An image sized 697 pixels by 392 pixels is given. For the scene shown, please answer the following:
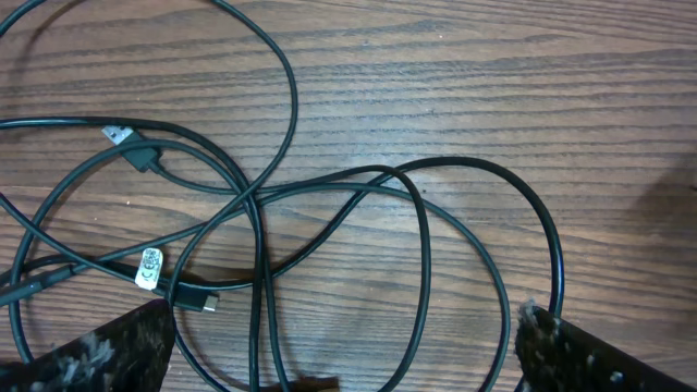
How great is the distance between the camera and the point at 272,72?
20.4 cm

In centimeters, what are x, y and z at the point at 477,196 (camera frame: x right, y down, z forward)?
(7.7, 0.0, 21.1)

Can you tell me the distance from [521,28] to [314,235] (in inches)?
7.03

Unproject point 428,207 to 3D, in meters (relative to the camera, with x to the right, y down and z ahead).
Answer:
(0.046, 0.006, 0.207)

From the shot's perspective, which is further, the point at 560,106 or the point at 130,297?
the point at 560,106

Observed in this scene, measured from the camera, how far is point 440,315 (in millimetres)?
208

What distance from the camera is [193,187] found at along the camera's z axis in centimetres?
19.8

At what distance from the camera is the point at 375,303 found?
205 mm

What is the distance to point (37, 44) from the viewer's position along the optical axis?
0.195 metres

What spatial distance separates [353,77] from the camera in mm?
208

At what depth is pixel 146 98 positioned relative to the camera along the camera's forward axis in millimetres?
198

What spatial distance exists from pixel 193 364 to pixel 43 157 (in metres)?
0.141

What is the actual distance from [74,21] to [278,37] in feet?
0.372

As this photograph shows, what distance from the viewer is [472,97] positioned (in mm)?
213

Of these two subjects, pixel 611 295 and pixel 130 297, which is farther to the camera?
pixel 611 295

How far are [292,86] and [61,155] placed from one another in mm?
134
